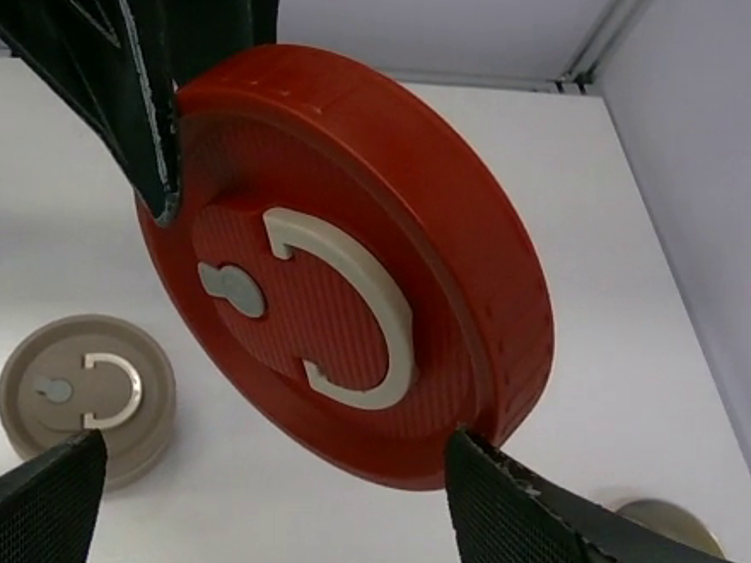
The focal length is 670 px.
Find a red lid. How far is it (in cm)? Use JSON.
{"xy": [345, 258], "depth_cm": 14.0}
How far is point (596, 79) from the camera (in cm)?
78.9
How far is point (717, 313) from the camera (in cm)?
62.8
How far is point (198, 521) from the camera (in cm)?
48.0
